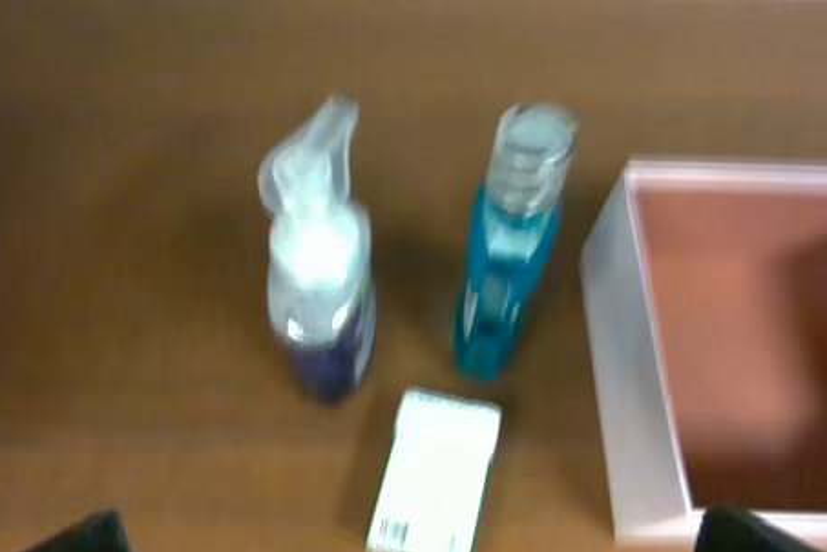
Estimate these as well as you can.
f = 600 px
**Question:** the foam pump bottle near (320, 291) how wide
In cm, please. Roughly is fine.
**Answer:** 4

**Question:** Before the grasp: does the blue mouthwash bottle near (519, 211) fit within a 2 centimetres grip aperture?
**Answer:** Nope

